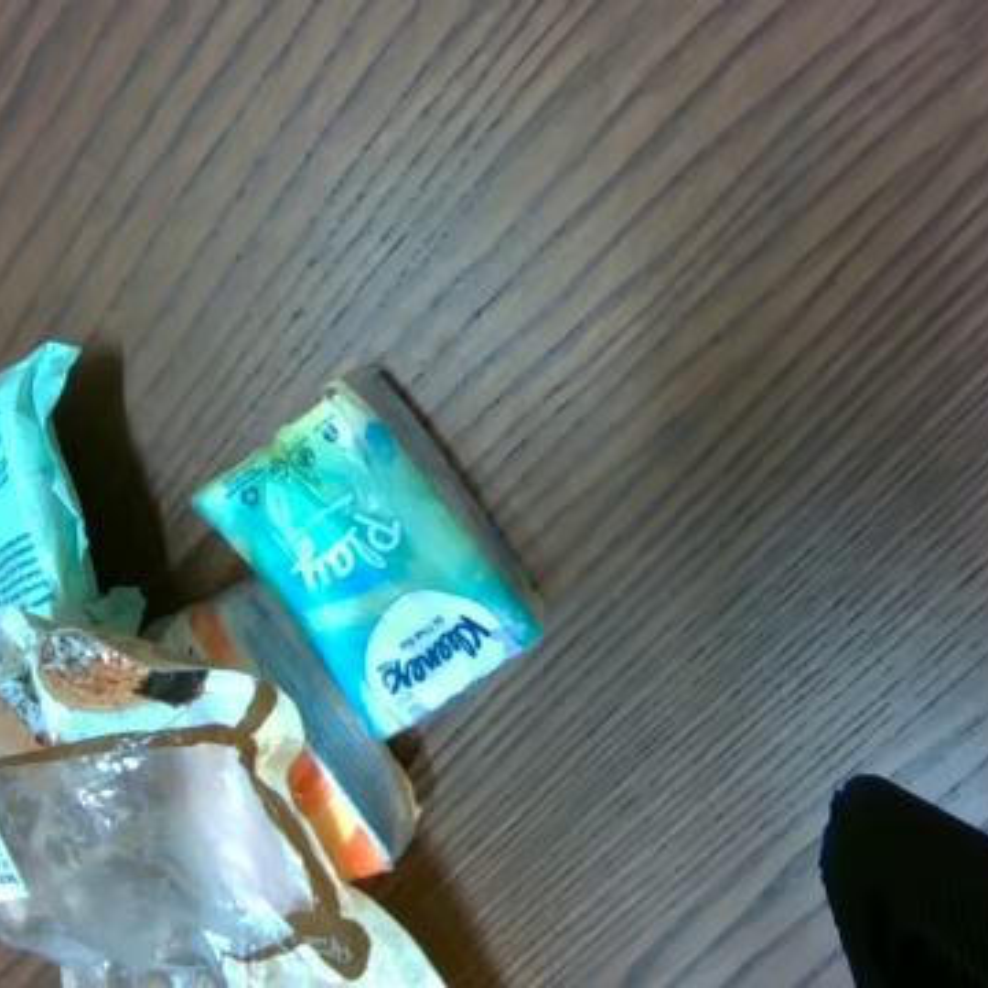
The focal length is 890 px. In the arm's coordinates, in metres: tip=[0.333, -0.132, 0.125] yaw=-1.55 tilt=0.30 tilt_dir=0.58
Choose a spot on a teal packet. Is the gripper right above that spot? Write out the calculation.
Teal packet: pixel (341, 509)
Where the gripper would land: (483, 570)
Gap right in the image ≈ -0.032 m
Gap up in the image ≈ 0.013 m
Image right, in the arm's axes = (cos(yaw), sin(yaw)) = (cos(-1.55), sin(-1.55)) = (0.021, -1.000)
Image up, in the arm's axes = (-sin(yaw), cos(yaw)) = (1.000, 0.021)
Move = gap right × image right + gap up × image up = -0.032 × (0.021, -1.000) + 0.013 × (1.000, 0.021) = (0.012, 0.032) m
Target = tip + move = (0.333, -0.132) + (0.012, 0.032) = (0.345, -0.100) m
Length of the move = √(0.012² + 0.032²) = 0.034 m
Lined up (within 0.02 m)? 0.034 ≥ 0.02, so no
